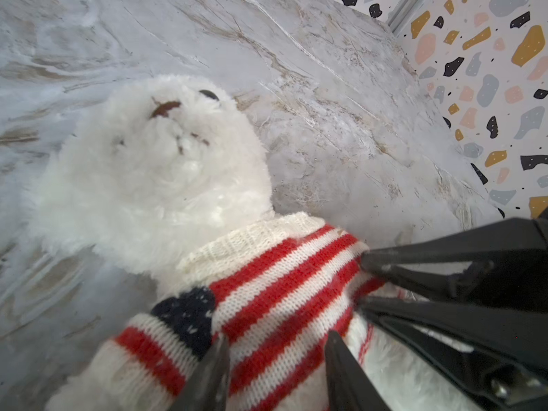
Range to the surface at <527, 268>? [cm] 10.9 cm
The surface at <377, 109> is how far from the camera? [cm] 41.0 cm
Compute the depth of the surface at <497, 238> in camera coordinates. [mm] 111 mm
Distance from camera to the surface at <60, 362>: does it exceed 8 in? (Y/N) N
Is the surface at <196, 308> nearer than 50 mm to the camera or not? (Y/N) N
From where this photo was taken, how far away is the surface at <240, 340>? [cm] 9.5 cm
